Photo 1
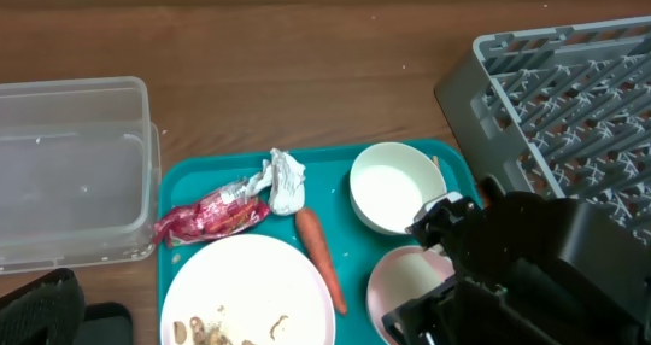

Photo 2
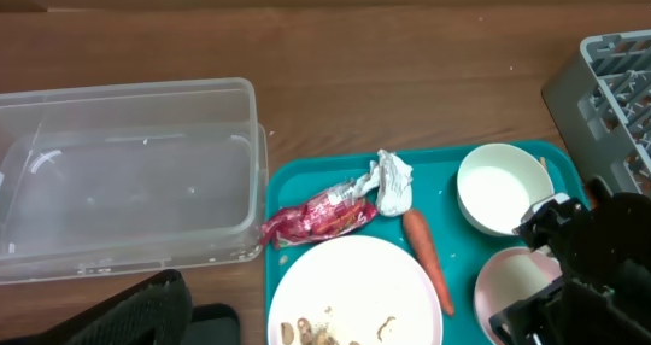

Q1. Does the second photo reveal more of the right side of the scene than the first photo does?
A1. no

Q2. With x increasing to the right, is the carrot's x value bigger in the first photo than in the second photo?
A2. no

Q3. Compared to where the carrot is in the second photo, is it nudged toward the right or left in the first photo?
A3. left

